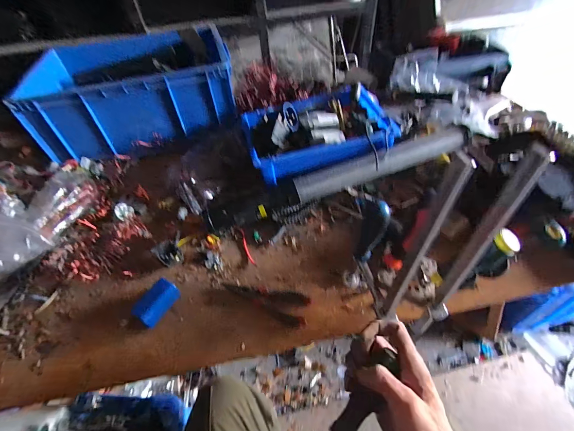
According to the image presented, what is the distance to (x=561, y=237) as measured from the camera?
0.474 m

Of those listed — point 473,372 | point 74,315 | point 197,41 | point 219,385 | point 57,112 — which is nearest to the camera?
point 74,315

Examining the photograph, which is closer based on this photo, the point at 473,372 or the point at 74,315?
the point at 74,315

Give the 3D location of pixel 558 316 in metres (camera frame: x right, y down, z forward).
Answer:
(0.999, 0.370, 1.070)

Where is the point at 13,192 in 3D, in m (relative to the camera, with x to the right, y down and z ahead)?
(-0.654, -0.056, 0.697)

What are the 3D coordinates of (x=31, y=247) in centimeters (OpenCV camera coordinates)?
(-43.5, 5.5, 49.7)

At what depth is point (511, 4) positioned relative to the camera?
5.191 feet

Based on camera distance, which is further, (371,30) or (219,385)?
(371,30)

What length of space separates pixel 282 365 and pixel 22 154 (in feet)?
3.337

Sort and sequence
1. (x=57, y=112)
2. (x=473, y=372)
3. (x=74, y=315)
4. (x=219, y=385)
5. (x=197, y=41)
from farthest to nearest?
(x=473, y=372)
(x=197, y=41)
(x=57, y=112)
(x=219, y=385)
(x=74, y=315)

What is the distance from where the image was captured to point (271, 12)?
92.8cm

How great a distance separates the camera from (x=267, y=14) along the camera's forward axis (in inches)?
36.50

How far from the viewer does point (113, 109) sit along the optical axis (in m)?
0.668

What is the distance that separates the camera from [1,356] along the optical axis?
1.475ft

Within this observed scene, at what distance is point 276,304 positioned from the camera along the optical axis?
1.533 ft

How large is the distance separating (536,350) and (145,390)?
144.3 cm

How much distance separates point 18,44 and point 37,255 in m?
0.826

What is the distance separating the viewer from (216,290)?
1.645ft

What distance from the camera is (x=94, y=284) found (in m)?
0.512

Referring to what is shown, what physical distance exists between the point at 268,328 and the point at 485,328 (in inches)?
38.73

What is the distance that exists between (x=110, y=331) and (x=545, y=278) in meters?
0.719

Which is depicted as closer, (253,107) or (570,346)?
(253,107)

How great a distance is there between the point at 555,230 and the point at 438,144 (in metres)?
0.241
